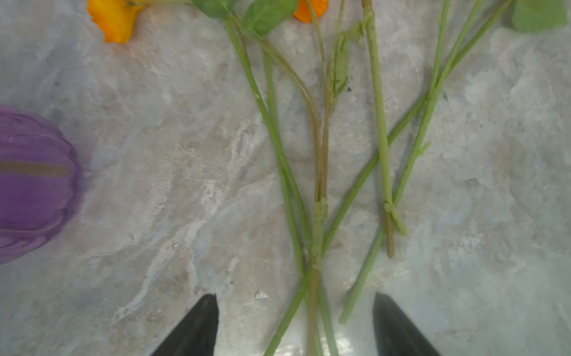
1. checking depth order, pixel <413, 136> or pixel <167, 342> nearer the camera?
Pixel <167, 342>.
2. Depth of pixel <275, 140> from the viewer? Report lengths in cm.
19.9 cm.
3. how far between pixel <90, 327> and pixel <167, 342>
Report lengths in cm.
17.3 cm.
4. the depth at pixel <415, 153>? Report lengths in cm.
18.6 cm.
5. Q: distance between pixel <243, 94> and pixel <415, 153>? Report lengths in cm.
14.5 cm.
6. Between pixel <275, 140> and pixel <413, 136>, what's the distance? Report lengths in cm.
11.1 cm.
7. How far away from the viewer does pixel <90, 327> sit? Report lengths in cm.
19.7 cm.
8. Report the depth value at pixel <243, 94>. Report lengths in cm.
21.0 cm.
